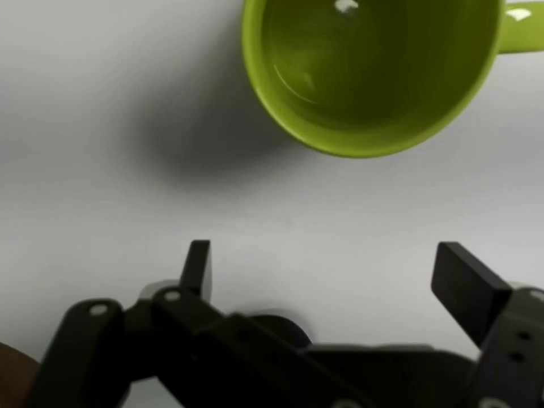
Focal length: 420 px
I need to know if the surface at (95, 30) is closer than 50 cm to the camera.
yes
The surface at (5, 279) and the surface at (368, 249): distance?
25.9 cm
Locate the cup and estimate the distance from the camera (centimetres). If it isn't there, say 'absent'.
(375, 130), 18.0 cm
